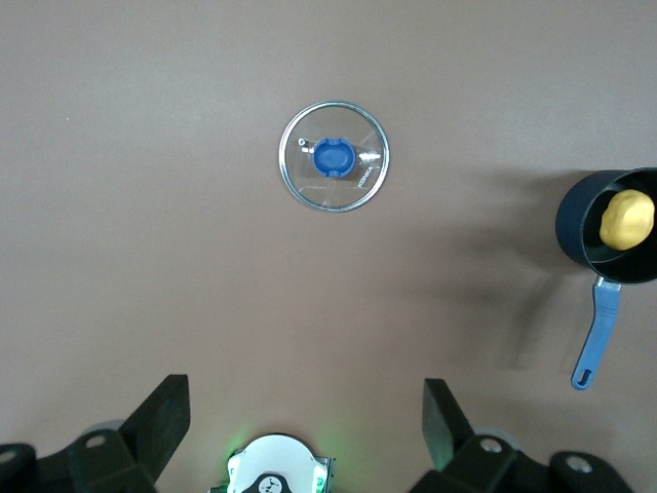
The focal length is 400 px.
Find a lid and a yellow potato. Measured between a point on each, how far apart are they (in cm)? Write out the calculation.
Lid: pixel (334, 153), depth ≈ 57.2 cm
Yellow potato: pixel (628, 218), depth ≈ 56.9 cm
Difference across the image ≈ 43.5 cm
Depth difference = 57.2 - 56.9 = 0.3 cm
Straight-line distance = √(difference across the image² + depth difference²) = √(43.5² + 0.3²) = 43.5 cm
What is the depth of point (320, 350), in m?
0.71
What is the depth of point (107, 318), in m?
0.70
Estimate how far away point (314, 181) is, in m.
0.64
